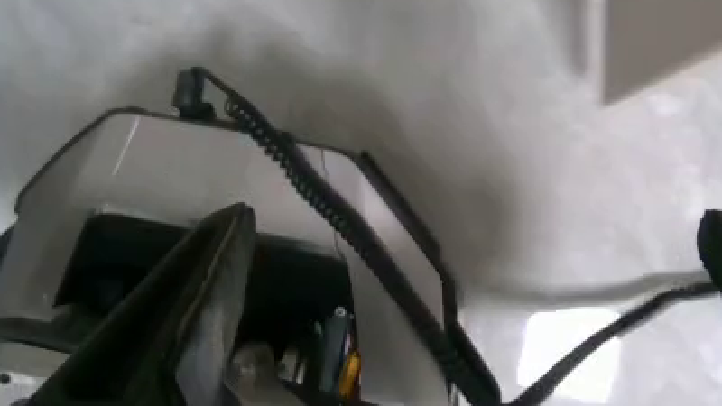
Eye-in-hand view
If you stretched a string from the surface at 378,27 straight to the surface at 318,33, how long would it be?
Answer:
approx. 0.079 metres
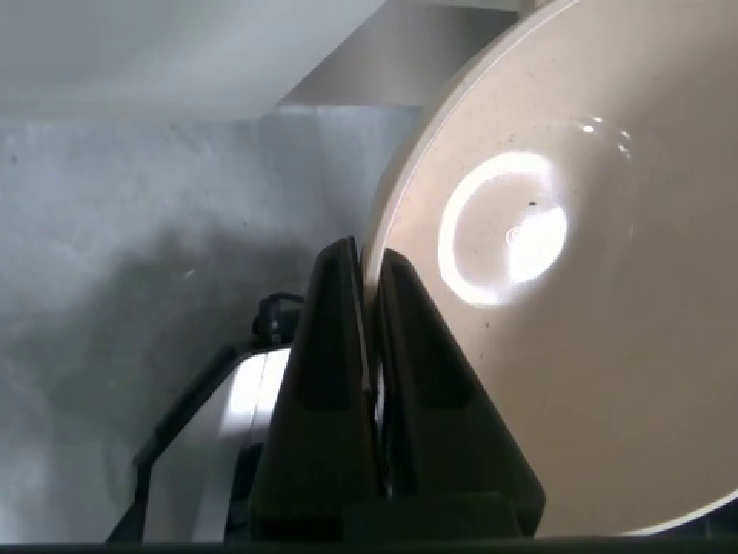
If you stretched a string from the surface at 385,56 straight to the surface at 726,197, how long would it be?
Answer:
approx. 0.595 metres
